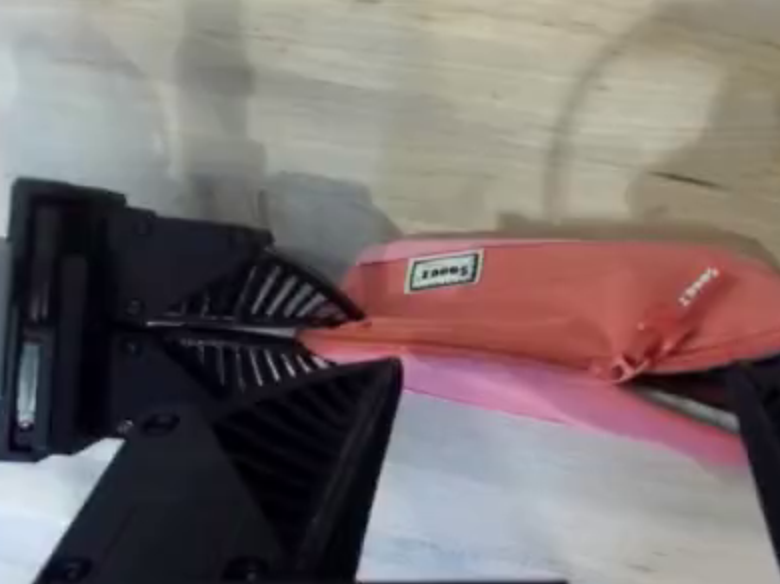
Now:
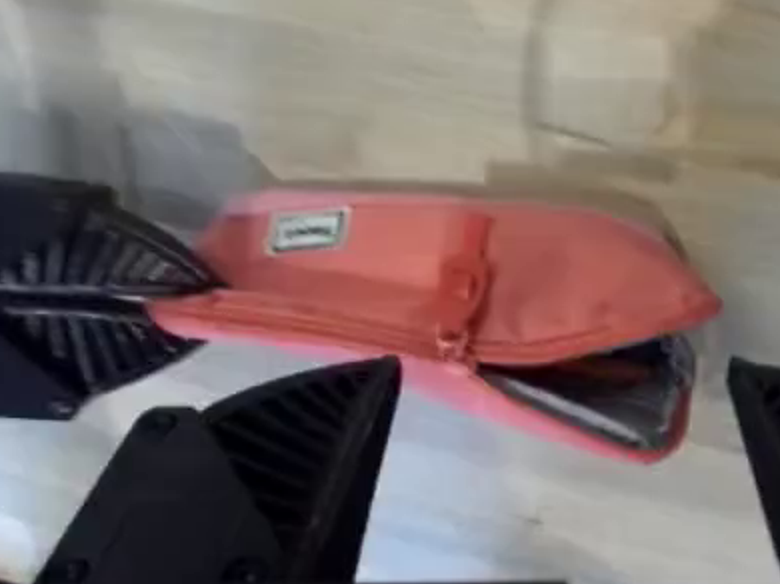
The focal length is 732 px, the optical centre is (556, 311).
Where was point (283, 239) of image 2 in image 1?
[419, 279]
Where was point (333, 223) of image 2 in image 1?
[468, 263]
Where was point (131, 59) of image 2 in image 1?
[276, 130]
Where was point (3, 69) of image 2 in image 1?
[156, 145]
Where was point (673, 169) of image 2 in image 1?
[777, 208]
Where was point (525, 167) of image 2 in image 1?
[640, 212]
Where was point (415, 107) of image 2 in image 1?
[537, 162]
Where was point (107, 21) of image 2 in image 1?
[256, 99]
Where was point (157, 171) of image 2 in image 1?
[290, 231]
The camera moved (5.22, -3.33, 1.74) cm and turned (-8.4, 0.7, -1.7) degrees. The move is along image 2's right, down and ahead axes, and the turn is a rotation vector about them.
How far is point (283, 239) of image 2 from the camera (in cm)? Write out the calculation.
In image 1: (419, 279)
Lens distortion: small
Without the rotation = (419, 279) rotated by (8.4, -0.7, 1.7) degrees = (410, 165)
Shift in x = 410 - 283 = 127 px
Pixels from centre = 410 - 556 = -146 px
Depth = (focal length * move right - pixels from centre * move ahead) / shift = (732 * 5.22 - (-146) * 1.74) / 127 = (3821.04 - (-254.04)) / 127 = 4075.08 / 127 = 32.1 cm
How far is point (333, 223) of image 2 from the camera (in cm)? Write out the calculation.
In image 1: (468, 263)
Lens distortion: small
Without the rotation = (468, 263) rotated by (8.4, -0.7, 1.7) degrees = (460, 150)
Shift in x = 460 - 333 = 127 px
Pixels from centre = 460 - 556 = -96 px
Depth = (focal length * move right - pixels from centre * move ahead) / shift = (732 * 5.22 - (-96) * 1.74) / 127 = (3821.04 - (-167.04)) / 127 = 3988.08 / 127 = 31.4 cm
